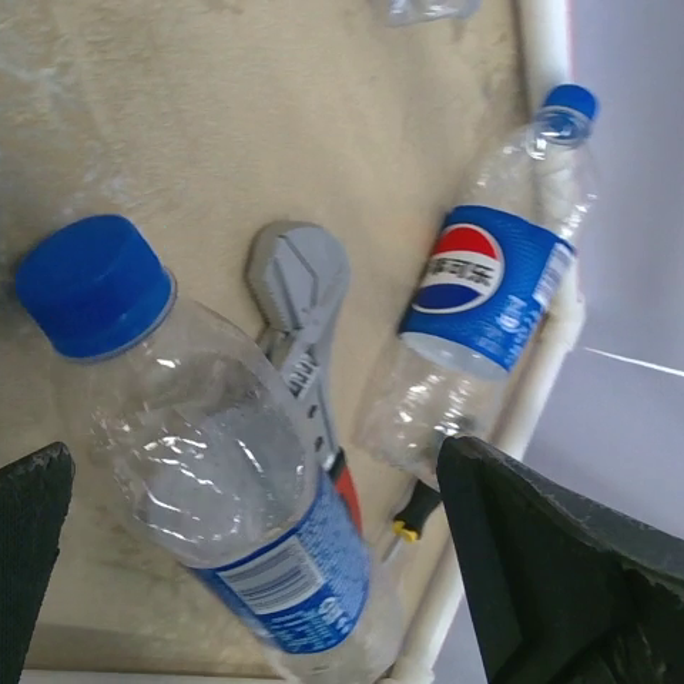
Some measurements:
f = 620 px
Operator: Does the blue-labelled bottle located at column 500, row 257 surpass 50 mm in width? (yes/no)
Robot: Yes.
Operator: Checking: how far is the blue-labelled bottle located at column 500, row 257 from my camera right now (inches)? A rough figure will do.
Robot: 12
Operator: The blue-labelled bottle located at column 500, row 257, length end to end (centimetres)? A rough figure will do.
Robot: 23
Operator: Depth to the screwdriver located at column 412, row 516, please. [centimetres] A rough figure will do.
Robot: 39
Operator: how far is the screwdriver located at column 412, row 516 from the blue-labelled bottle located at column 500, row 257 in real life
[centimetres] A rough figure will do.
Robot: 18
